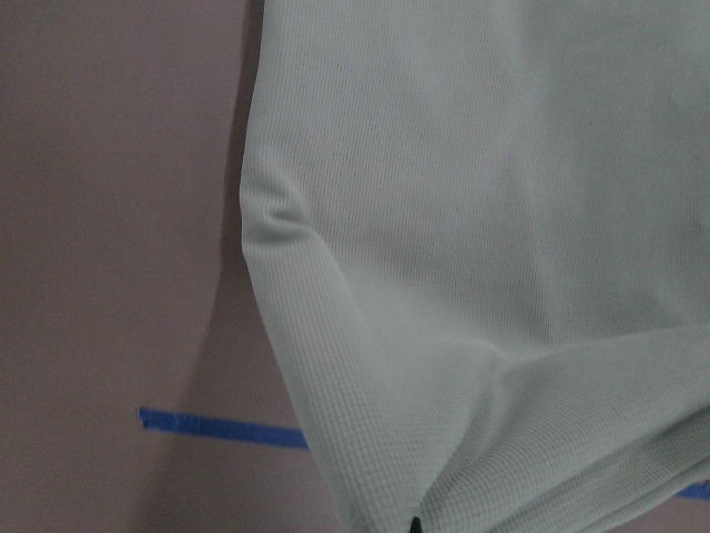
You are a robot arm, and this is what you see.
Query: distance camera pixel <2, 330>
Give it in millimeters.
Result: Looking through the camera, pixel <2, 330> is about 255 mm away.
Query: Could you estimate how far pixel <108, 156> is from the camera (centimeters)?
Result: The range from the camera to pixel <108, 156> is 25.9 cm.
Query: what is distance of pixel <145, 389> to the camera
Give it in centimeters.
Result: Measured from the camera, pixel <145, 389> is 26.3 cm away.
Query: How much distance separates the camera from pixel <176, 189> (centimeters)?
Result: Pixel <176, 189> sits 26.6 cm from the camera.
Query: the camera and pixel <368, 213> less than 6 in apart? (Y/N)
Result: N
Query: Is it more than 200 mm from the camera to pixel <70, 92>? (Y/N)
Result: Y
